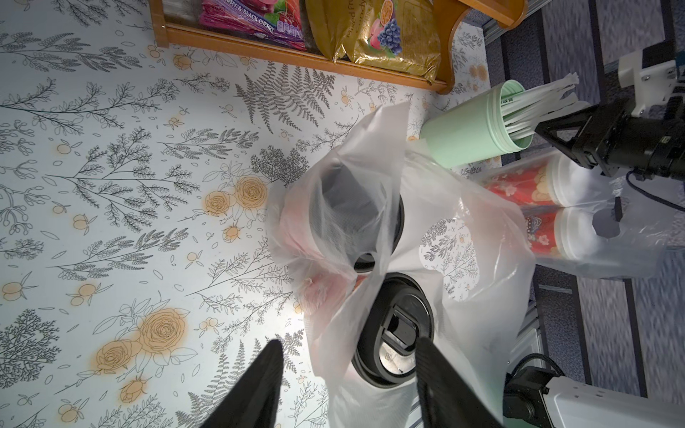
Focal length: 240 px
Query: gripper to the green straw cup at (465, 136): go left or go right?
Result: right
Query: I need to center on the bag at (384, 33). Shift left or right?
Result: right
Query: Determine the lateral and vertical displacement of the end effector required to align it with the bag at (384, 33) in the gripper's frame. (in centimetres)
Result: right: 6, up: 15
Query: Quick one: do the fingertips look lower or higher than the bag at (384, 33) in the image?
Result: Lower.
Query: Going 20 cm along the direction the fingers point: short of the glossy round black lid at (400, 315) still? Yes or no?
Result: No.
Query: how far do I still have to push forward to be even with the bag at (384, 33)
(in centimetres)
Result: 40
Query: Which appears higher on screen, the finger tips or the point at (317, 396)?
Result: The finger tips.
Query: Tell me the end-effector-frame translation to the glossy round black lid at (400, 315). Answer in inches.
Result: right: 2, down: 3, forward: 3
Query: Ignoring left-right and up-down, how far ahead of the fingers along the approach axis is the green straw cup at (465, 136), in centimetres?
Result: 35
